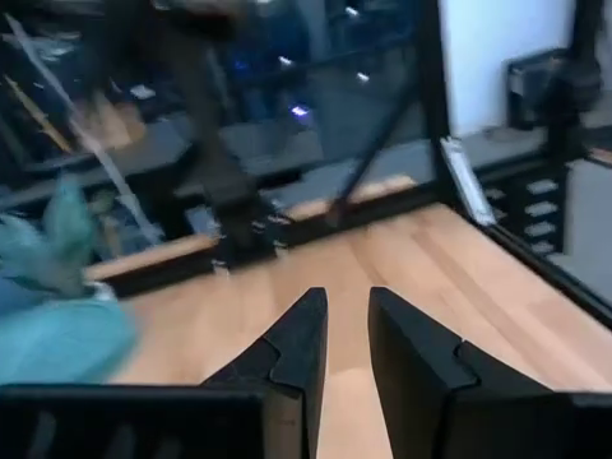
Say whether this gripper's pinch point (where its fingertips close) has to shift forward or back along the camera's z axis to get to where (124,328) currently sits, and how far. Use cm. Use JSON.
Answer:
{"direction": "forward", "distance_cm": 15.3}

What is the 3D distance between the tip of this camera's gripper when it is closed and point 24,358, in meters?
0.220

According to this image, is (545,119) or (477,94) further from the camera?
(477,94)

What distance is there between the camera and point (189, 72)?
22.09 inches

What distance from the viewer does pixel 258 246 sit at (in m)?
0.716

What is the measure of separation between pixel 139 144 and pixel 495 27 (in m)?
3.128

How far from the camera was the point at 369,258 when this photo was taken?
2.086ft

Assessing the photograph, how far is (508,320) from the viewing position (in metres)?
0.453

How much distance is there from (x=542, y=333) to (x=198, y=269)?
0.525m

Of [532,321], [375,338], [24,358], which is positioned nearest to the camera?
[375,338]

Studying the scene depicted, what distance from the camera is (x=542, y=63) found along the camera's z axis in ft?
10.357

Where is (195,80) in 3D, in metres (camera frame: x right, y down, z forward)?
(-0.152, -0.204, 0.570)

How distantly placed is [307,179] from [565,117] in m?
0.529

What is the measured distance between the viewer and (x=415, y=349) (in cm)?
7.0

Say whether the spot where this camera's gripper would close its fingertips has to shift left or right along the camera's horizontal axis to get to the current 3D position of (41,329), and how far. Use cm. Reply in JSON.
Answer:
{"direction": "left", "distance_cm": 17.6}

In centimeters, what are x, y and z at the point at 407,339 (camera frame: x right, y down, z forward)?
(1.8, 2.0, 7.4)

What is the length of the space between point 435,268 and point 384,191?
255mm

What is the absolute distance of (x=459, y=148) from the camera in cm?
68.5

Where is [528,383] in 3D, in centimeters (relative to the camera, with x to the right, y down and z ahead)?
(3.4, 2.3, 6.2)

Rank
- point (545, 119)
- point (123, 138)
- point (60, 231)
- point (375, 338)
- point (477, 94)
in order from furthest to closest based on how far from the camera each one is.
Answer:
point (477, 94) > point (123, 138) > point (545, 119) > point (60, 231) > point (375, 338)

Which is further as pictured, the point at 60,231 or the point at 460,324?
the point at 60,231

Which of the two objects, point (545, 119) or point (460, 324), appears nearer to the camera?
point (460, 324)

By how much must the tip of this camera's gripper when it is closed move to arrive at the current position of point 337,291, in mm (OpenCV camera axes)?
(32, 67, 472)

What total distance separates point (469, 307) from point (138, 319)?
1.585 ft

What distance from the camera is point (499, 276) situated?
52.5 centimetres

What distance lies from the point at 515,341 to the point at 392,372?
40.6 centimetres

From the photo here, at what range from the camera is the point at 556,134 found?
0.725 m
